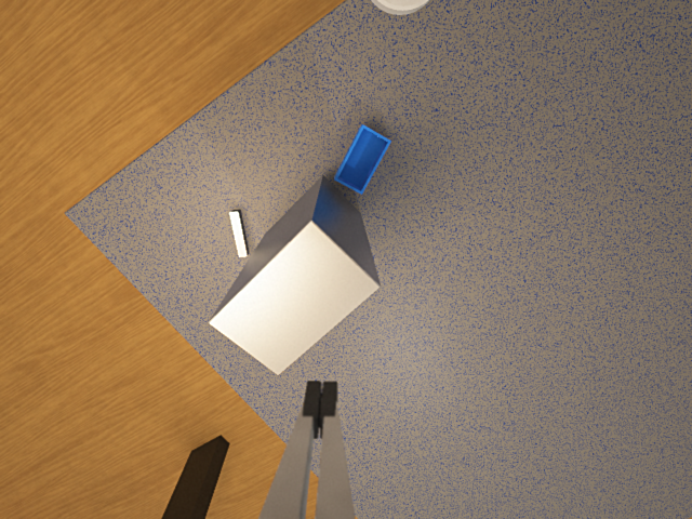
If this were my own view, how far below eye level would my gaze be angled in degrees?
69

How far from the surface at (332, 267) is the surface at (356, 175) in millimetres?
227

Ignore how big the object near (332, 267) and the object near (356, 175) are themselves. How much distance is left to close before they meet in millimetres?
8

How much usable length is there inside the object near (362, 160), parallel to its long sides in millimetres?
64

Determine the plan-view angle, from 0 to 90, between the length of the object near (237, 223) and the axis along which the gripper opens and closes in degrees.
85

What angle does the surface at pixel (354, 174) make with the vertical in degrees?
90

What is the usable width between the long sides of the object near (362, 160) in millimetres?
32

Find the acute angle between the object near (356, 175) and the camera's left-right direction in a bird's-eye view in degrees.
62

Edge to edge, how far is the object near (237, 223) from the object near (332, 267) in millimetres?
25

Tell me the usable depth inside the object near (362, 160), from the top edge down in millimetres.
24

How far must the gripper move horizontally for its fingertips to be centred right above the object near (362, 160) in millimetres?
68

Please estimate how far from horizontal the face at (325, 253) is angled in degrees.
0

